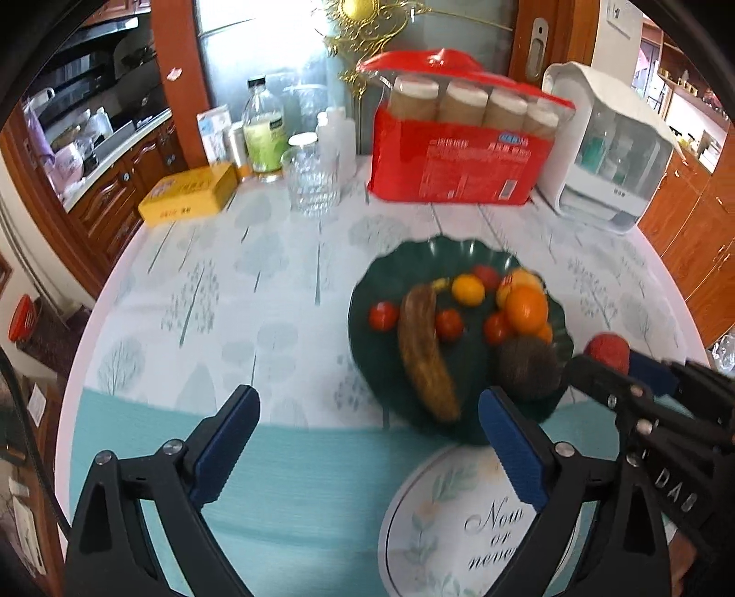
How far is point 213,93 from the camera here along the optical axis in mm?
381

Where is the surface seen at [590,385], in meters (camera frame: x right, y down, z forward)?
(0.106, 0.035, 0.099)

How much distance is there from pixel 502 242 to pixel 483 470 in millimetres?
305

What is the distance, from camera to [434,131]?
295 mm

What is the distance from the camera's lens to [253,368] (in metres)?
0.262

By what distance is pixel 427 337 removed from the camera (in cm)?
23.9

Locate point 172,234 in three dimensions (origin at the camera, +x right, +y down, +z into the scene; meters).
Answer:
(-0.330, -0.130, 0.386)

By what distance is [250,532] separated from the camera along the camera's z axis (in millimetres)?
173

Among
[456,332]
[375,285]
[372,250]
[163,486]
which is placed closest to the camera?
[163,486]

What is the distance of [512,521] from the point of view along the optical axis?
175 mm

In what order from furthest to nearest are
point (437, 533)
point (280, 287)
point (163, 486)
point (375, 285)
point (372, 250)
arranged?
point (372, 250), point (280, 287), point (375, 285), point (437, 533), point (163, 486)

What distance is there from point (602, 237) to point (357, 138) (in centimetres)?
53.7

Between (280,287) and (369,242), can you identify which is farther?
(369,242)

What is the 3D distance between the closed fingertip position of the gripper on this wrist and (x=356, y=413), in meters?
0.123

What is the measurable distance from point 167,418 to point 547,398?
38.0 cm

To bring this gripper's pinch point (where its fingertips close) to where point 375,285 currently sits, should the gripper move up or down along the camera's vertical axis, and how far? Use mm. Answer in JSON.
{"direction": "up", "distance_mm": 62}

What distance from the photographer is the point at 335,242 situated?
36.1 centimetres

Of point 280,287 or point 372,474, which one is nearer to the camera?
point 372,474

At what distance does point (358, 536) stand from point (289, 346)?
192 millimetres

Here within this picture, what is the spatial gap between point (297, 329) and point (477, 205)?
1.138 ft

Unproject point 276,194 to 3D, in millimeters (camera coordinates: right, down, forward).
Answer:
(-151, -196, 431)

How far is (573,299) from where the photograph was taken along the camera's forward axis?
0.312 metres

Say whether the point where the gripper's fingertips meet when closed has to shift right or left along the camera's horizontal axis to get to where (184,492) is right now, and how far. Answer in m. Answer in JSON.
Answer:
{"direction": "left", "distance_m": 0.046}

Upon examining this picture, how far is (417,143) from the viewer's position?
0.311 metres

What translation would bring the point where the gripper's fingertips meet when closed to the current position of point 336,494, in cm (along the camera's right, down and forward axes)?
(-2.4, 11.8, 6.8)

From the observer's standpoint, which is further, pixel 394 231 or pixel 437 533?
pixel 394 231

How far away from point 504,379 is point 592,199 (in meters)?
0.432
